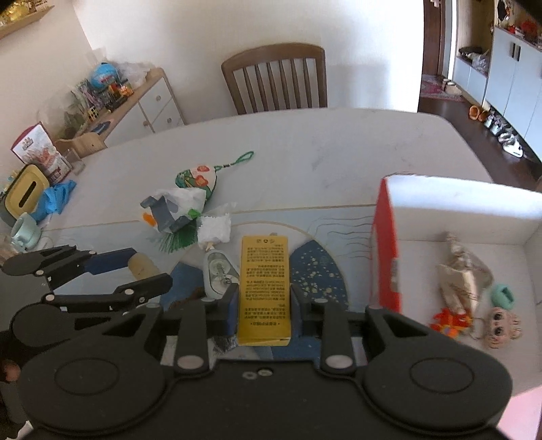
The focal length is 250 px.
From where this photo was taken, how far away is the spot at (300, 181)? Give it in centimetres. It's about 39.6 centimetres away.
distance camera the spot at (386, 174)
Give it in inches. It's about 14.7 inches away.
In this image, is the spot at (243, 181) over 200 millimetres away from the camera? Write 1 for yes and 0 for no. 1
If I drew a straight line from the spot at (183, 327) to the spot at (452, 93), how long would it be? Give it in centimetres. It comes to 303.0 centimetres.
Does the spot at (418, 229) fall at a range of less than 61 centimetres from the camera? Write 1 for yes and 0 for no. 1
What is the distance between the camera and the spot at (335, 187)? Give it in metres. Close to 0.377 metres.
